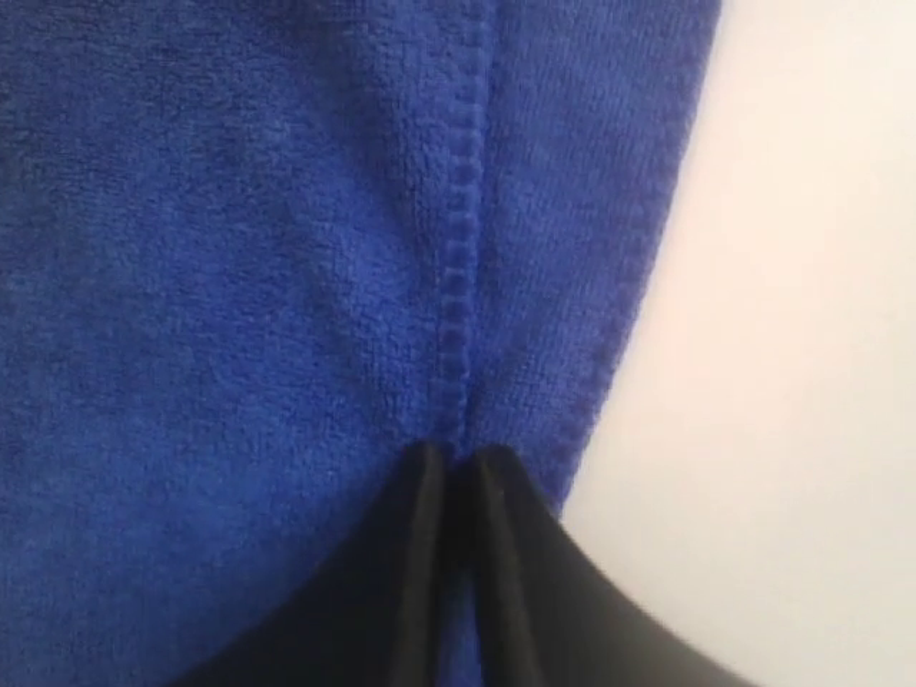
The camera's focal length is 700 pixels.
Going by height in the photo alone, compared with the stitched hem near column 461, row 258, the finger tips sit lower.
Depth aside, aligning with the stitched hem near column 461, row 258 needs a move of 0.1 centimeters to the right and 4.2 centimeters up.
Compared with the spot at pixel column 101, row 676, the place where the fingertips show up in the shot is higher.
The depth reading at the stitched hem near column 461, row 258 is 10.7 centimeters.
